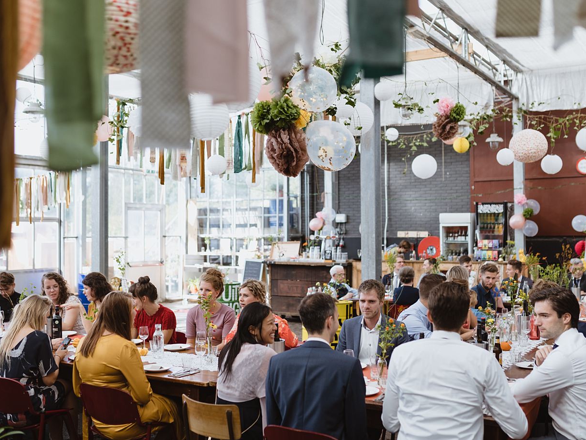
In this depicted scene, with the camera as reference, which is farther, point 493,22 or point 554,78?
point 554,78

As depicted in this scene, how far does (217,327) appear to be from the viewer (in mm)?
5170

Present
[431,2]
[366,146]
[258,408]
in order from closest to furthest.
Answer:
1. [258,408]
2. [366,146]
3. [431,2]

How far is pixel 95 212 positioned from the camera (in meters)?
7.52

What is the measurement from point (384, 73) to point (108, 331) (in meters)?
3.30

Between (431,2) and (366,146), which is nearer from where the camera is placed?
(366,146)

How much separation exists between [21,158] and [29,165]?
2.09m

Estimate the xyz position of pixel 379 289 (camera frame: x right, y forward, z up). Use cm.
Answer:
(63, 431, -50)

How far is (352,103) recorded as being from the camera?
177 inches

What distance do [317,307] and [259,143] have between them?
427 cm

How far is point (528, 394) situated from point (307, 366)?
112 centimetres

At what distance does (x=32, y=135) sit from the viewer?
11.8m

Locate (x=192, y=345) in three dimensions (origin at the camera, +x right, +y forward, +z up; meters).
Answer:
(-0.86, 5.13, -1.07)

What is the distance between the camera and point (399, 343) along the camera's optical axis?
4181 mm

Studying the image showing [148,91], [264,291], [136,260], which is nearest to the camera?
[148,91]

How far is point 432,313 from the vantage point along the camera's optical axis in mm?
2647

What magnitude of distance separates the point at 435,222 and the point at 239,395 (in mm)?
12160

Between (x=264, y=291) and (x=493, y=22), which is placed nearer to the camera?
(x=493, y=22)

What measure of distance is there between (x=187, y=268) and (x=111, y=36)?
15.6 meters

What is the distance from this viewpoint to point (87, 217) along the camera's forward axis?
13.8m

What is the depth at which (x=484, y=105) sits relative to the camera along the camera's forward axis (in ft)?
35.6

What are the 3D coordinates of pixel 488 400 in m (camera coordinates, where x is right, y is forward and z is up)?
(0.82, 2.49, -0.76)

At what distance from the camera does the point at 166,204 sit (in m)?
16.2
